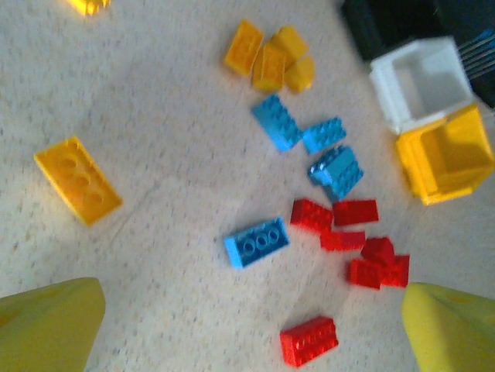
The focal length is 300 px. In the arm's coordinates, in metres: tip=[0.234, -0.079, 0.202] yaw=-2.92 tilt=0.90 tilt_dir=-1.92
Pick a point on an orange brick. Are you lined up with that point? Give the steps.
Orange brick: at (76, 180)
Going straight down, the gripper lands at: (122, 274)
Gap right in the image ≈ -0.044 m
Gap up in the image ≈ 0.068 m
Image right, in the arm's axes = (cos(yaw), sin(yaw)) = (cos(-2.92), sin(-2.92)) = (-0.976, -0.220)
Image up, in the arm's axes = (-sin(yaw), cos(yaw)) = (0.220, -0.976)
Move = gap right * image right + gap up * image up = -0.044 * (-0.976, -0.220) + 0.068 * (0.220, -0.976) = (0.058, -0.057) m
Goal = tip + move = (0.234, -0.079) + (0.058, -0.057) = (0.292, -0.136) m
Distance to move = sqrt(0.058^2 + (-0.057)^2) = 0.081 m
Lined up (within 0.02 m)? 0.081 >= 0.02, so no
